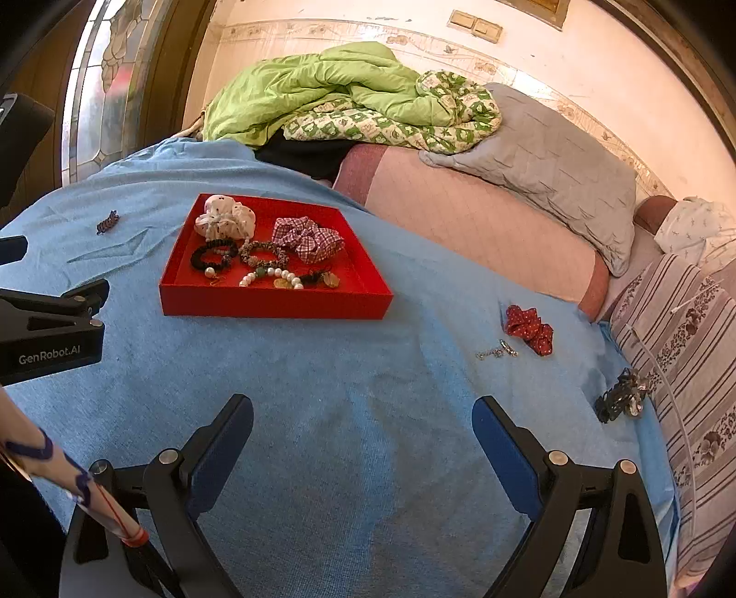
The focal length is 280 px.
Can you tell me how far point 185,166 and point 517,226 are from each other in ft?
2.555

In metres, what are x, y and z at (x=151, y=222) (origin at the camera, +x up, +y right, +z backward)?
(0.142, -0.314, -0.316)

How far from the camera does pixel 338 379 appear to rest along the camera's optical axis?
0.239m

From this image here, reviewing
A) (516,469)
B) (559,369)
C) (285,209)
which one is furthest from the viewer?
(285,209)

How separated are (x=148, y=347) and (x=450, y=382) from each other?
0.935 feet

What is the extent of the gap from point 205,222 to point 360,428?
300 millimetres

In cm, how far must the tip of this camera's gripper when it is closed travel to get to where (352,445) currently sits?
8.4

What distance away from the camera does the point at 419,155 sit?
0.592 m

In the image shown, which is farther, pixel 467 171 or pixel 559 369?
pixel 467 171

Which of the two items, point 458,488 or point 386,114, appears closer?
point 458,488

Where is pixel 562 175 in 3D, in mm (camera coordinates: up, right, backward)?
(367, 514, -523)

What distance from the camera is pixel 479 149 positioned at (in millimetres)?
542

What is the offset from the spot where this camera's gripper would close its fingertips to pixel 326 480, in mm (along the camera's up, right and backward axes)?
(-70, -25, -34)

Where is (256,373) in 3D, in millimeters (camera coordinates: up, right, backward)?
(-45, -85, -213)

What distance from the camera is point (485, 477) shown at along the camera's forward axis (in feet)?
0.639

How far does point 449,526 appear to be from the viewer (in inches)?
6.09

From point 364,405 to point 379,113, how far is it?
0.679 m

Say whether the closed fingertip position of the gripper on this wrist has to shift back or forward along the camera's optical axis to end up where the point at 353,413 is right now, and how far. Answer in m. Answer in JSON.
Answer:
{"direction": "forward", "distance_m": 0.085}

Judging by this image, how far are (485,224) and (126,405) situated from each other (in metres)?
0.705

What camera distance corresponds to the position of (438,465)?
0.196 metres

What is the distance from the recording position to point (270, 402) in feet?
0.652

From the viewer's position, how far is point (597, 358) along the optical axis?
1.425 feet

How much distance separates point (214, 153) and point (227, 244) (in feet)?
1.556

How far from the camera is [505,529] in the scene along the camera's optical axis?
0.156 metres

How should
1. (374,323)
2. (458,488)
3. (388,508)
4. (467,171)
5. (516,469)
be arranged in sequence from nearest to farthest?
(516,469), (388,508), (458,488), (374,323), (467,171)

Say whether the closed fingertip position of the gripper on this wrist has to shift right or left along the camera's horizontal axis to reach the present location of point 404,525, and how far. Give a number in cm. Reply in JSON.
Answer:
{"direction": "right", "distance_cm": 2.6}

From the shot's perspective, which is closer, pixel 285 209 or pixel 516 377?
pixel 516 377
